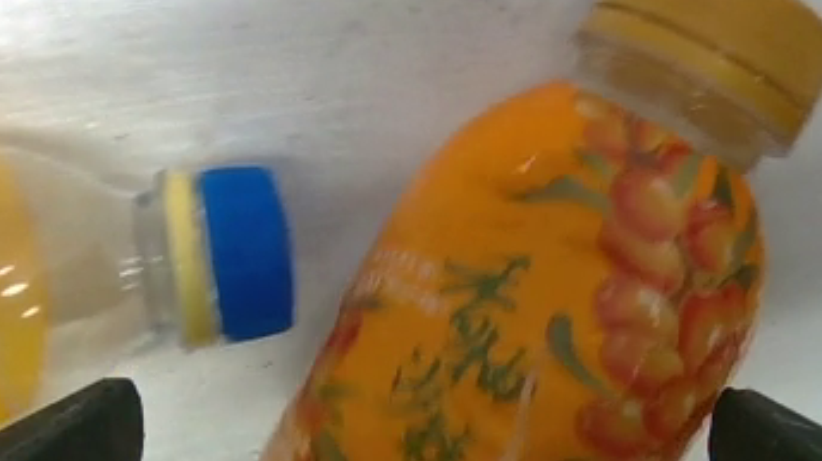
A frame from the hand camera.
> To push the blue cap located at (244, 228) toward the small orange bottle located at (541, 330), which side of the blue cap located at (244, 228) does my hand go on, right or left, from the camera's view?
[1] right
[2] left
[2] left
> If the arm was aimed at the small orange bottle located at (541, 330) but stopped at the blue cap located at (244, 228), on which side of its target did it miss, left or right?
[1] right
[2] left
[2] left
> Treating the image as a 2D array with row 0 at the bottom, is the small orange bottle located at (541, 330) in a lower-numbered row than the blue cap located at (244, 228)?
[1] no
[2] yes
[2] yes
